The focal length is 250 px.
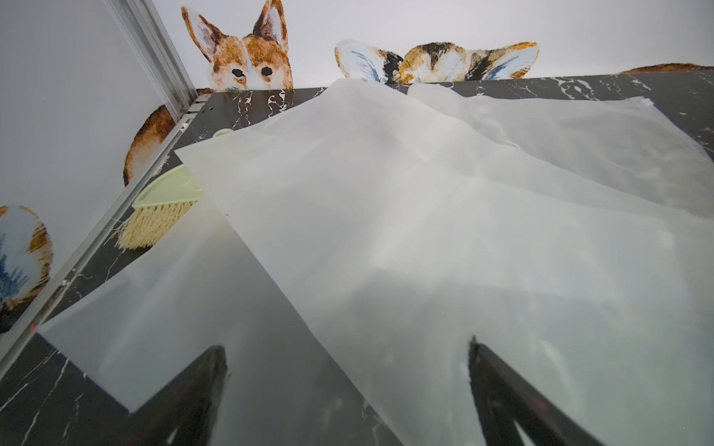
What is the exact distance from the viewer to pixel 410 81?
0.380m

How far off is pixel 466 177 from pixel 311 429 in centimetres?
21.6

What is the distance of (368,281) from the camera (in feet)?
0.581

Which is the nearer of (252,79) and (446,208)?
(446,208)

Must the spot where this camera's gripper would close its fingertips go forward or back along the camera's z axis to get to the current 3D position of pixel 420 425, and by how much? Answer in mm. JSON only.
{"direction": "forward", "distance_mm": 34}

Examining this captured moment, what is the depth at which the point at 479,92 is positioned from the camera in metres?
0.330

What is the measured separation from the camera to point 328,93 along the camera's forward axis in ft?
1.143

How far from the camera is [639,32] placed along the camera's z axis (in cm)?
32.9

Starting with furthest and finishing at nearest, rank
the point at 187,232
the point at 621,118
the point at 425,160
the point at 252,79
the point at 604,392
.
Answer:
the point at 252,79 > the point at 621,118 > the point at 425,160 > the point at 187,232 > the point at 604,392

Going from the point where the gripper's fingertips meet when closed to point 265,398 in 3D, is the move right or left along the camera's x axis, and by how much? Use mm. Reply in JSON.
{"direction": "left", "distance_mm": 47}

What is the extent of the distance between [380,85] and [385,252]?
0.257m

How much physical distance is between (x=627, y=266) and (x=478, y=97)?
0.231 m

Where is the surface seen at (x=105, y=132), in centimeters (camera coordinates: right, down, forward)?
(-30.4, -9.9, 31.2)

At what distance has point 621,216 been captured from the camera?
197 millimetres

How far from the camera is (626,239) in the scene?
18.5 cm

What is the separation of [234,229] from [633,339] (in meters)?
0.274

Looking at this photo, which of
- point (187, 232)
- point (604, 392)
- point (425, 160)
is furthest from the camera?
point (425, 160)

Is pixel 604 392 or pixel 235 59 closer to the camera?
pixel 604 392

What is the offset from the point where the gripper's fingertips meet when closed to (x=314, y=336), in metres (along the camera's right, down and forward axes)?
(-0.022, 0.020, 0.063)

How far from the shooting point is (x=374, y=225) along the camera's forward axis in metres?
0.205

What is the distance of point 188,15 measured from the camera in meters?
0.335

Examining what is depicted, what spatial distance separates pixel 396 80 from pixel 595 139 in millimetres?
251

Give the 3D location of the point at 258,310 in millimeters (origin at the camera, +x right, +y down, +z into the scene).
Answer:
(-61, 59, 169)

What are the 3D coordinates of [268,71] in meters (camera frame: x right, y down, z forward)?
(-0.123, -0.210, 0.385)

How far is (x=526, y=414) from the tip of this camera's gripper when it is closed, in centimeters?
5.5

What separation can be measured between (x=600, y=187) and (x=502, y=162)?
3.07 inches

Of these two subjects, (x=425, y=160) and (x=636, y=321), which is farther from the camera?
(x=425, y=160)
